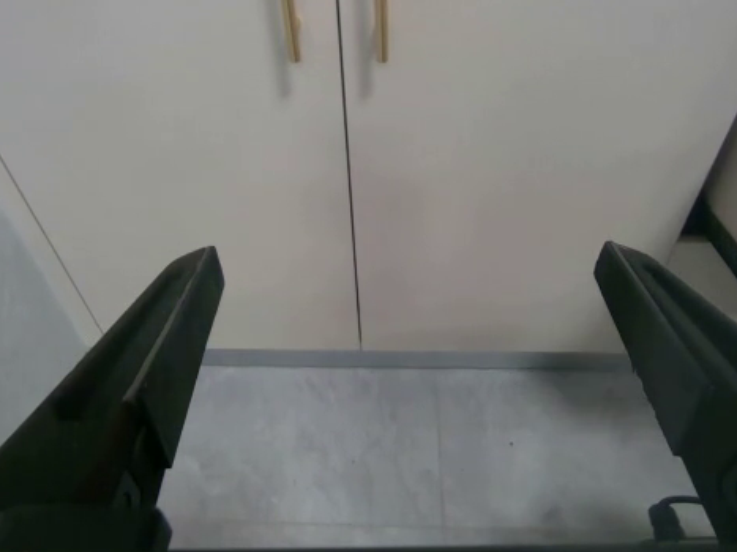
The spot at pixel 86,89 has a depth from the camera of 53.7 cm.
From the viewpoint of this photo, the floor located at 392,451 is 80.4 cm away.
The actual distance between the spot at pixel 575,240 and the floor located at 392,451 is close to 42.2 cm.
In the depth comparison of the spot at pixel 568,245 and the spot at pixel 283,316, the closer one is the spot at pixel 568,245.
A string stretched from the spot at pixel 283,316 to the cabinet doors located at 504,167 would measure 38.4 cm.
